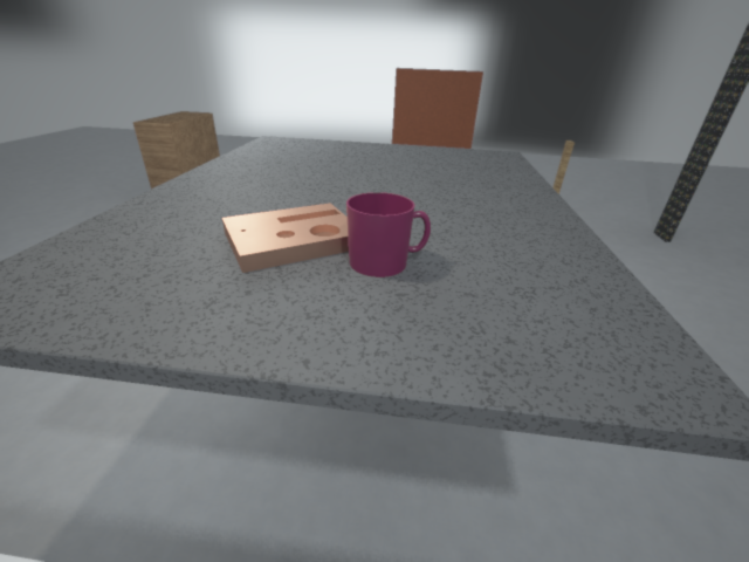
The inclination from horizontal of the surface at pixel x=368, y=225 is 88 deg.
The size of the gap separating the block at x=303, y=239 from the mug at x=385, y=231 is 0.008 m.
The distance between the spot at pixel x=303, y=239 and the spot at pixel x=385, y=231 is 0.144 m.
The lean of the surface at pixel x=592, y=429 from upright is 0 deg.
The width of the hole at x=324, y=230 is 0.049 m.
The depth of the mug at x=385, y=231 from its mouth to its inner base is 0.092 m.
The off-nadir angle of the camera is 59 deg.
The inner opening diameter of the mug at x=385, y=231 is 0.092 m.
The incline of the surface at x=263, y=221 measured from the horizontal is 0 deg.
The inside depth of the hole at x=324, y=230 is 0.014 m.
